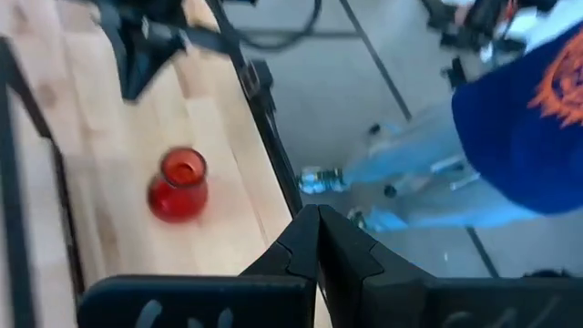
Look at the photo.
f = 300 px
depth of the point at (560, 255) roughly 208.0 centimetres
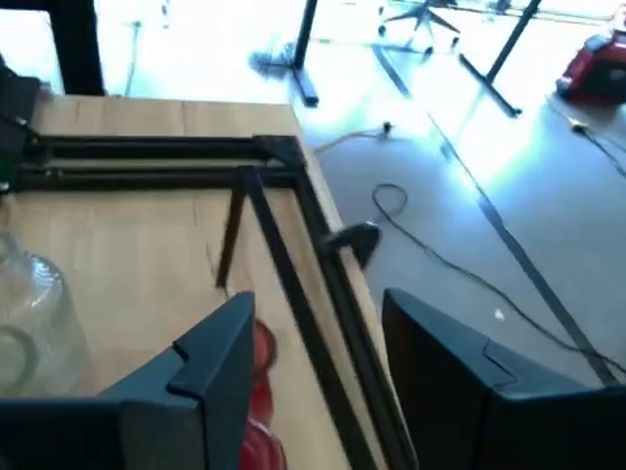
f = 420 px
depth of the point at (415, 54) roughly 319.1 centimetres
